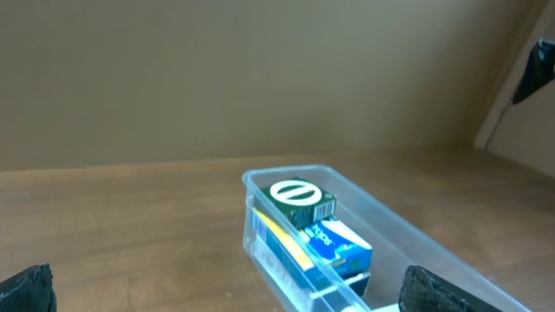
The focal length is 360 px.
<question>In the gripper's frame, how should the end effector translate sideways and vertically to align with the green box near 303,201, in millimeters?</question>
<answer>The in-plane displacement from the gripper axis to the green box near 303,201 amounts to 78 millimeters to the right and 138 millimeters down.</answer>
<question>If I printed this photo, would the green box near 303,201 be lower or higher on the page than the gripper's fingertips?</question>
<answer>The green box near 303,201 is higher in the photo.</answer>
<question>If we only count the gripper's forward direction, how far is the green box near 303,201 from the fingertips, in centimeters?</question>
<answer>Counting only the direction the gripper points, the green box near 303,201 is ahead of the jaw tips by 25.0 centimeters.</answer>
